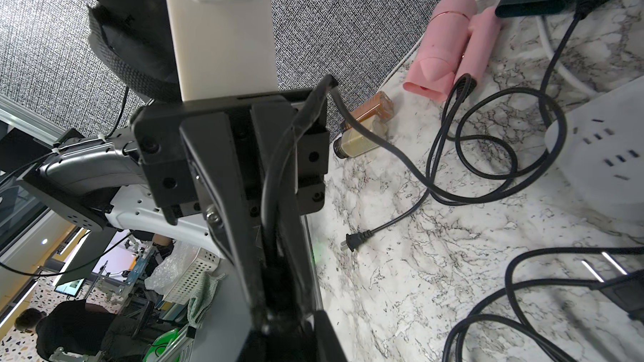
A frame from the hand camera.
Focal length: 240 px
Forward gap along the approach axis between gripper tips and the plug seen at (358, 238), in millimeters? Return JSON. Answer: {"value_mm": 255}
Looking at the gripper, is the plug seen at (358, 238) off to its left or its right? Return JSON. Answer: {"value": "right"}
